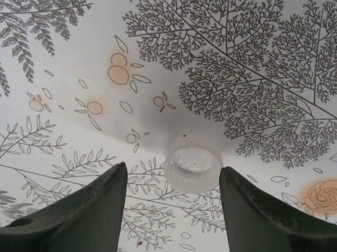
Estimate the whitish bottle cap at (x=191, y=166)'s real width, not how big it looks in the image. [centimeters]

3.4 cm

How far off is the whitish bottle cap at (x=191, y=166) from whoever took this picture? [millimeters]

169 mm

